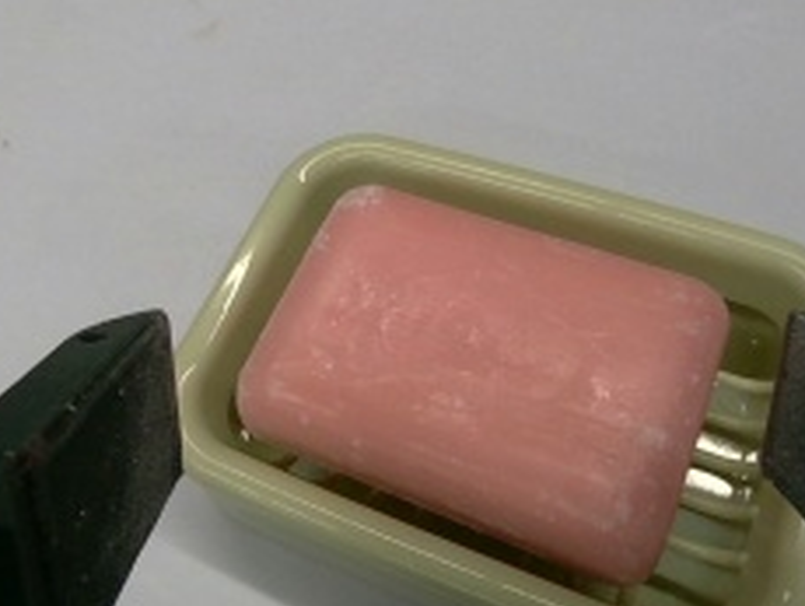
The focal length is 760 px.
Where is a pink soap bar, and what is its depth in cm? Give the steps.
Position in the image: (484, 362)
Endpoints: (279, 306), (690, 443)
Size in the image = √((690 - 279)² + (443 - 306)²) = 433 px
True size ≈ 7.4 cm
Distance = focal length · true size / size in the image = 760 · 7.4 / 433 = 13.0 cm
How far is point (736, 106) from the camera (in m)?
0.202
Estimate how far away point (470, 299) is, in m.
0.133
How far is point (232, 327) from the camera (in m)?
0.155
